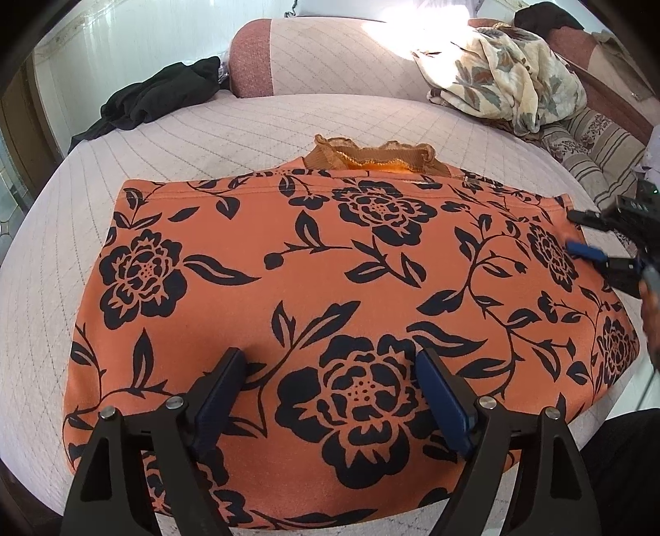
- Give the 3D distance separating the surface at (126, 357) and the surface at (461, 419). Roughly is fine. Tell me briefly.
- About 6 in.
- what's the gap in depth from the surface at (461, 419) to the surface at (442, 250)
Roughly is fine. Tell me briefly.
- About 4 in.
- Is the surface at (432, 352) at a shallower depth than the surface at (142, 180)?
- Yes.
- what is distance of the surface at (126, 357) to the camera
Roughly is fine. Tell me briefly.
- It's about 4 in away.
- What's the z-distance of the surface at (150, 408) from the camera? Roughly is fine. Tell me briefly.
- The depth is 4 in.
- Could you estimate how far the surface at (247, 327) is from the camera? Roughly is fine. Tell me briefly.
- Estimated at 5 in.
